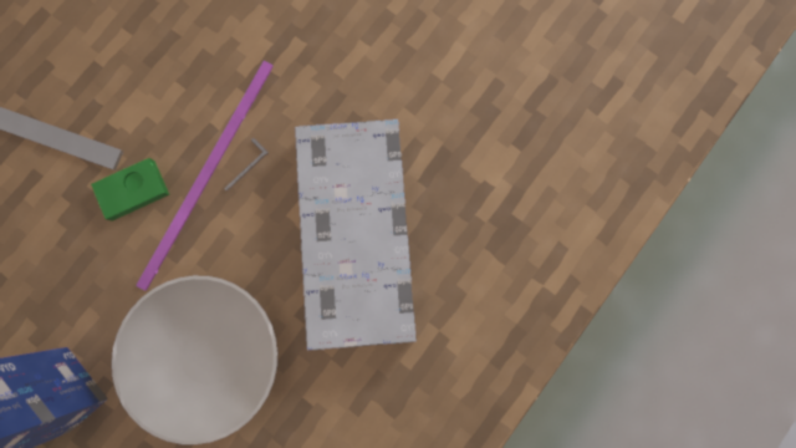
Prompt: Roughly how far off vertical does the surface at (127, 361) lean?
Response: 25°

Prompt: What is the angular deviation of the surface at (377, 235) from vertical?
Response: 90°

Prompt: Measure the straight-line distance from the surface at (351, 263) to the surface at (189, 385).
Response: 8.0 in

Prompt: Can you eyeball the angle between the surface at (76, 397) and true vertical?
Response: 0°

